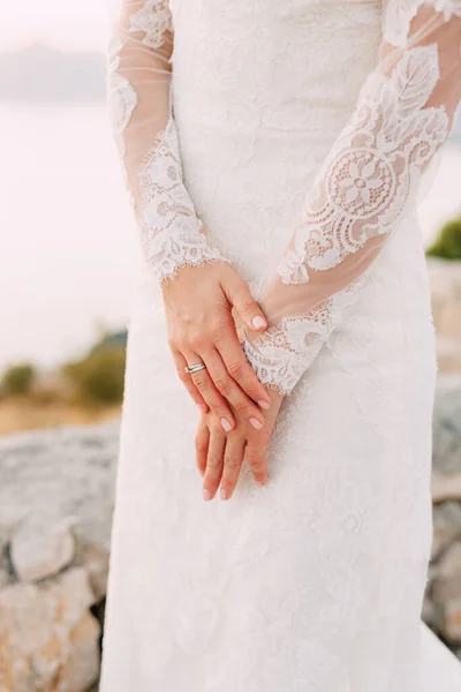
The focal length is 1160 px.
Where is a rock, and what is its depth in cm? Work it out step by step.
Location: (42, 548)
Edge pixels: (16, 573), (69, 519)
Size in the image = sqrt((69 - 16)^2 + (573 - 519)^2) = 76 px
Real size: about 18.0 cm
Distance from the camera = focal length * real size / size in the image = 1160 * 18.0 / 76 = 274.7 cm
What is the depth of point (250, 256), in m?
1.91
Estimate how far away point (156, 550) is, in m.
2.14
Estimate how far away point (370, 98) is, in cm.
171.1
